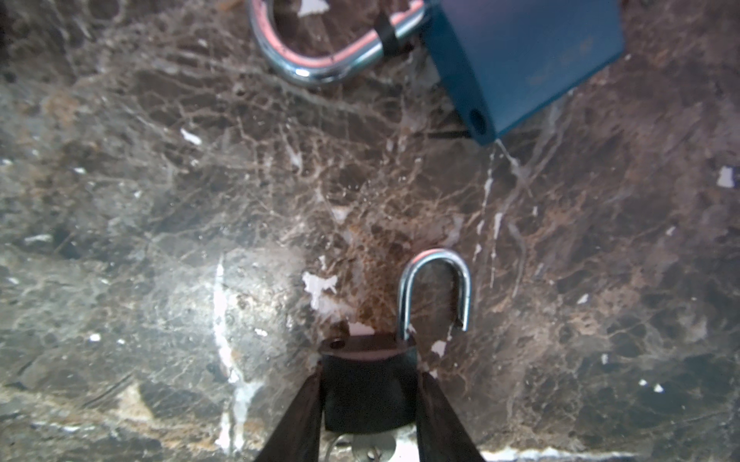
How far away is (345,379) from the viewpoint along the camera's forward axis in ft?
0.266

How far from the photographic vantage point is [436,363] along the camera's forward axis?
0.321 ft

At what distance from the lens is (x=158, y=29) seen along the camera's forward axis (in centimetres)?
7.3

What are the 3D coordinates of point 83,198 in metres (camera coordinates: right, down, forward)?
(-0.088, -0.012, 0.080)

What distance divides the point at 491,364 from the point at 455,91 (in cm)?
9.1

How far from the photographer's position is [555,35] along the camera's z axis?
64 mm

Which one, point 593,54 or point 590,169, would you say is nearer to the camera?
point 593,54

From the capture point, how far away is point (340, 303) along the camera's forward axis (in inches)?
3.59

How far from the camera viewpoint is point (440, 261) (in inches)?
3.56

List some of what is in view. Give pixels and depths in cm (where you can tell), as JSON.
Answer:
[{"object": "dark padlock", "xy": [369, 391], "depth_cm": 8.1}, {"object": "key", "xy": [372, 445]}]

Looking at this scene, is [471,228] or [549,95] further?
[471,228]

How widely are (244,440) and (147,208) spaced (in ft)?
0.282

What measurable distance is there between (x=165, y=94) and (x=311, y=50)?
0.045m

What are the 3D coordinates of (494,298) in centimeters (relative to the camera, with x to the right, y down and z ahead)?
(4.6, 2.0, 9.4)

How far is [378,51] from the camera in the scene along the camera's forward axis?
6.9 cm

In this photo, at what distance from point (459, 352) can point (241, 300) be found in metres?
0.081

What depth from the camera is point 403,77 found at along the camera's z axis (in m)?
0.079
